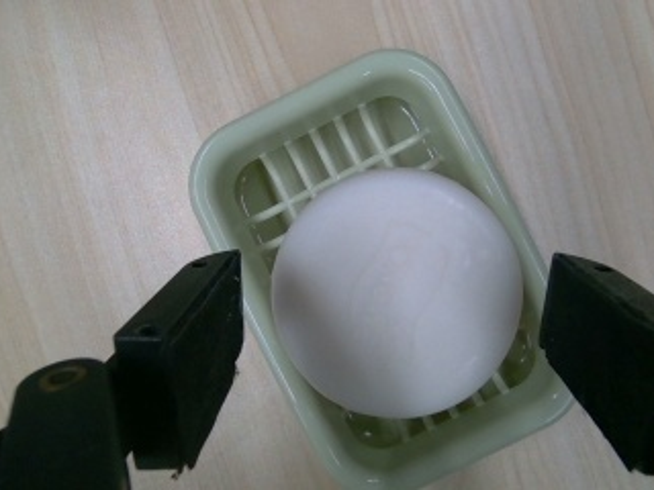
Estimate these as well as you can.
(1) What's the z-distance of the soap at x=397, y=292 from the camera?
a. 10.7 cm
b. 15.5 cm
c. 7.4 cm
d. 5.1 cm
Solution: a.
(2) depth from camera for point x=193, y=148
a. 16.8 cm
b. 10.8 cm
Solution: a.
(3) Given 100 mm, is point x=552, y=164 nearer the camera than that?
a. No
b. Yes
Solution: a.
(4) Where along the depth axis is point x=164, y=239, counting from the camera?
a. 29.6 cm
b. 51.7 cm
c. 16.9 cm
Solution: c.
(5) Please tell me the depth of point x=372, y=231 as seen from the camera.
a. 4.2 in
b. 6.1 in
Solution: a.
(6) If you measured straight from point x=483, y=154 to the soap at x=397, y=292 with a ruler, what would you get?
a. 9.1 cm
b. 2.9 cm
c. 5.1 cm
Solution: c.
